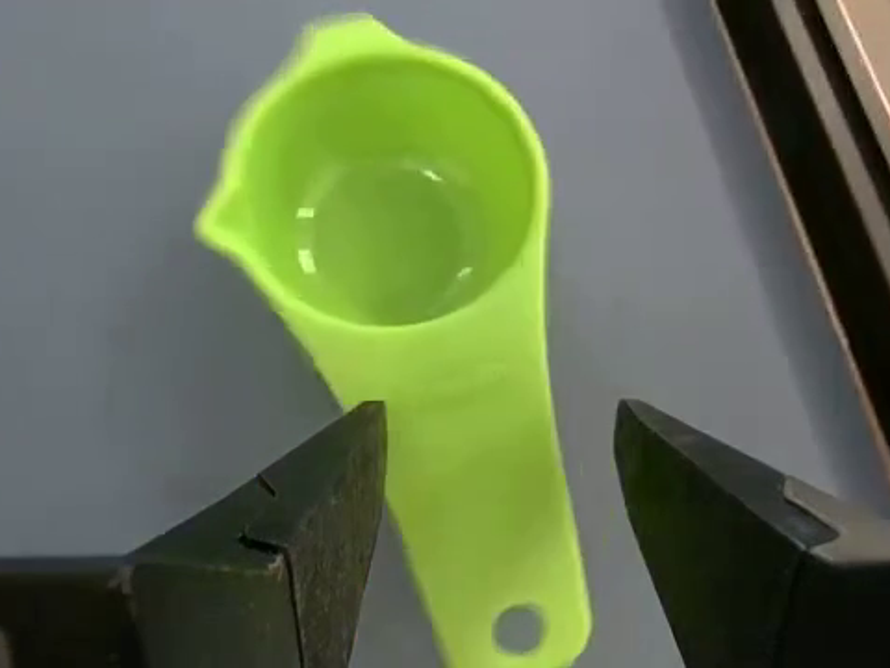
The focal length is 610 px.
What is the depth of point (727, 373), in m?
0.15
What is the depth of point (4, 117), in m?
0.16
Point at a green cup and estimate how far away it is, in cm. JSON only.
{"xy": [377, 210], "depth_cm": 14.6}
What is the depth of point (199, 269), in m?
0.15
